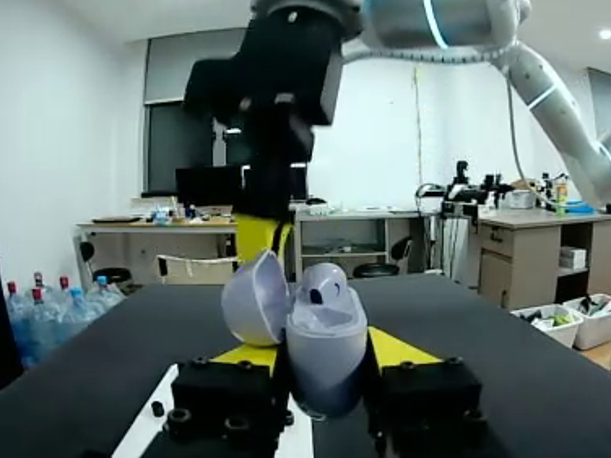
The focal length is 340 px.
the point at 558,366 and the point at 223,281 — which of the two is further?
the point at 223,281

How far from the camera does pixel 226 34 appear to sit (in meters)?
2.87

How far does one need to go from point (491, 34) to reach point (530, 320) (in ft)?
5.45

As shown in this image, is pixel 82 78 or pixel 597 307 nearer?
pixel 597 307

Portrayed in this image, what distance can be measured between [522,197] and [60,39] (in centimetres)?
386.1

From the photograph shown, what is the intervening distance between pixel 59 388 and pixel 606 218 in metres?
2.55

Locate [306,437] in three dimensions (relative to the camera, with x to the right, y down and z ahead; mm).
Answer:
(-2, 174, 247)

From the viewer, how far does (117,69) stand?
280.6 centimetres

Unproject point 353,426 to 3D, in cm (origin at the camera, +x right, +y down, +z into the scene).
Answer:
(4.0, 17.6, 26.5)

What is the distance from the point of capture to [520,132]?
2846 mm

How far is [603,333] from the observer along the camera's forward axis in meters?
1.20

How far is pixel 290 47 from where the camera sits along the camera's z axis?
21.0 centimetres

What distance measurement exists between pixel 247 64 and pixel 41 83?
2.58 meters

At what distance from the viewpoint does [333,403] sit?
10.0cm

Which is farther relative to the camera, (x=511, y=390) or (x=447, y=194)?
(x=447, y=194)

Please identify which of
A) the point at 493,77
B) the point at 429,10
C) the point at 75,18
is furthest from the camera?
the point at 493,77

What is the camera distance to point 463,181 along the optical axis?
6.853ft

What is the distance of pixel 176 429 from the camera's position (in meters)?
0.07

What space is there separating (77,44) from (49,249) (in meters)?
1.66

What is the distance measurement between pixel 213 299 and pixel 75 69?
2.69m

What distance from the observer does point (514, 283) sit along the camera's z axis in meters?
1.58

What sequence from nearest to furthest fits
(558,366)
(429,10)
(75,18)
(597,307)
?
(429,10) → (558,366) → (597,307) → (75,18)

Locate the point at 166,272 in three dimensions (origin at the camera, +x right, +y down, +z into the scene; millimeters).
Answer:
(-695, 223, 1610)
